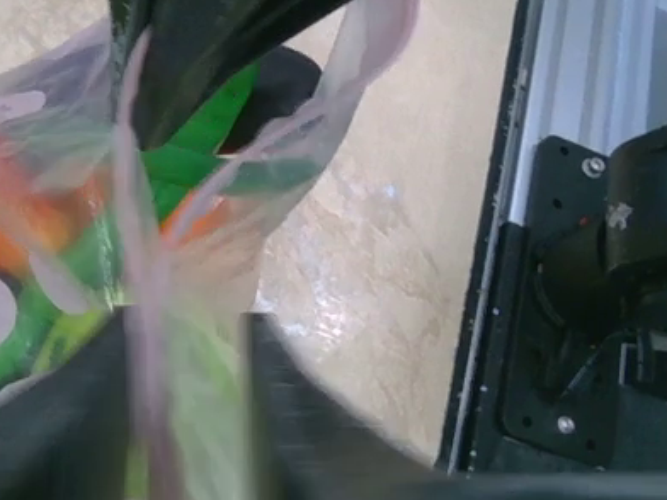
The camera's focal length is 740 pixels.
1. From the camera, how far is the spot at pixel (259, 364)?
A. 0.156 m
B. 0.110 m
B. 0.110 m
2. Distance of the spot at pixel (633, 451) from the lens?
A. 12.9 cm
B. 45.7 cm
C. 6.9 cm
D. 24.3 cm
B. 45.7 cm
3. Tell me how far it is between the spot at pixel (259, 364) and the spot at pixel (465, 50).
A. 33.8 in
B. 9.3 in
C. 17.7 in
C. 17.7 in
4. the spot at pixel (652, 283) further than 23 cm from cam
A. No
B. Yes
B. Yes
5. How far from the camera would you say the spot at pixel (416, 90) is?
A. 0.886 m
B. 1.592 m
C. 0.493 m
C. 0.493 m
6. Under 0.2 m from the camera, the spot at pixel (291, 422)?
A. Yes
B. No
A. Yes
